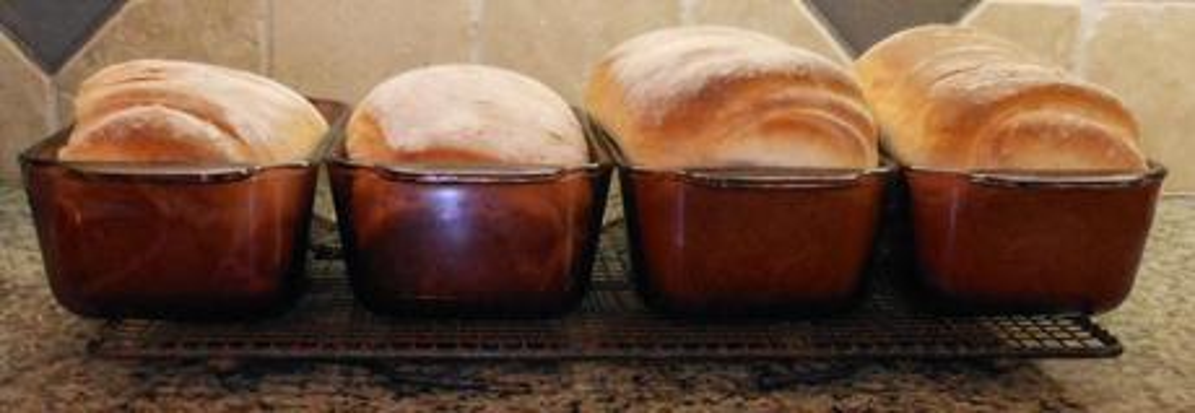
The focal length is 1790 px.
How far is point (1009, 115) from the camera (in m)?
0.859
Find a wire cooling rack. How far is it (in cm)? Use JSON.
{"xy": [603, 328], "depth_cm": 83.3}
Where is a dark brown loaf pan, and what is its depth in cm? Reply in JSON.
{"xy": [172, 232], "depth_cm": 77.0}
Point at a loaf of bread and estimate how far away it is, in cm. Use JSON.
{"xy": [991, 107], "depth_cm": 86.2}
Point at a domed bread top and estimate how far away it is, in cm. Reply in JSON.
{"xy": [728, 102], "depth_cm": 84.3}
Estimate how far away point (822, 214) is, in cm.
80.7
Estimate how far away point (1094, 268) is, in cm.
82.7
